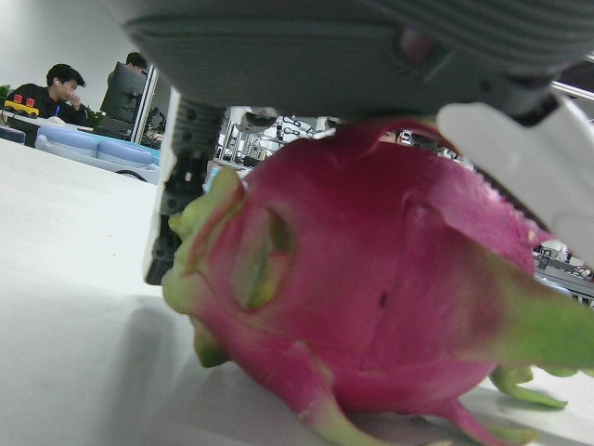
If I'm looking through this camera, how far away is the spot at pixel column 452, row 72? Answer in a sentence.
The distance from the camera to the spot at pixel column 452, row 72 is 8 centimeters.
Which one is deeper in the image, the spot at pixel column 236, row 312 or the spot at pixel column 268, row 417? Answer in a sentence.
Of the spot at pixel column 268, row 417 and the spot at pixel column 236, row 312, the one with the larger depth is the spot at pixel column 268, row 417.
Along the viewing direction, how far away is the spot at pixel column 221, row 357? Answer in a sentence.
From the lens, the spot at pixel column 221, row 357 is about 13 centimeters away.
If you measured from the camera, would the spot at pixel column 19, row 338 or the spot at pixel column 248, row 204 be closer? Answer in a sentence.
Between the spot at pixel column 19, row 338 and the spot at pixel column 248, row 204, the one more in the foreground is the spot at pixel column 248, row 204.
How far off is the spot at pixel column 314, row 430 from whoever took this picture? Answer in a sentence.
Seen from the camera, the spot at pixel column 314, row 430 lies at a depth of 13 centimeters.
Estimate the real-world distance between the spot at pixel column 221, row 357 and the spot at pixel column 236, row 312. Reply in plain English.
Straight-line distance, the spot at pixel column 221, row 357 to the spot at pixel column 236, row 312: 3 centimeters.
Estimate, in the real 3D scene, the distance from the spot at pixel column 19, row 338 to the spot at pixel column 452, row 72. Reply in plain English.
Straight-line distance, the spot at pixel column 19, row 338 to the spot at pixel column 452, row 72: 15 centimeters.
